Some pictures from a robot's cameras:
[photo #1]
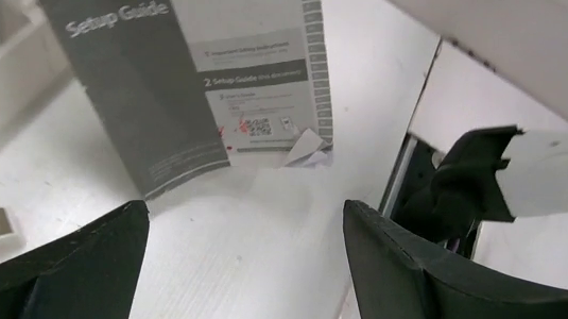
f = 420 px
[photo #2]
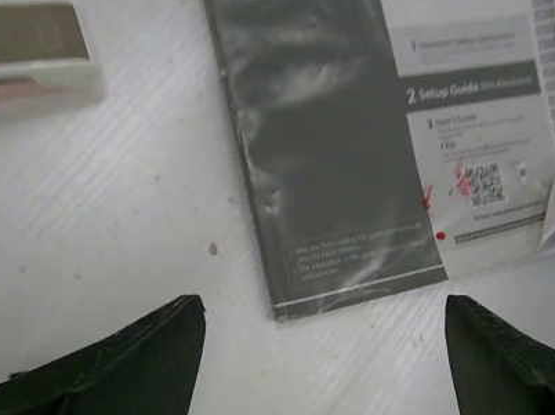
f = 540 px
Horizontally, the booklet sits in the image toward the right.
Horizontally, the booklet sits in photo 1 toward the left.
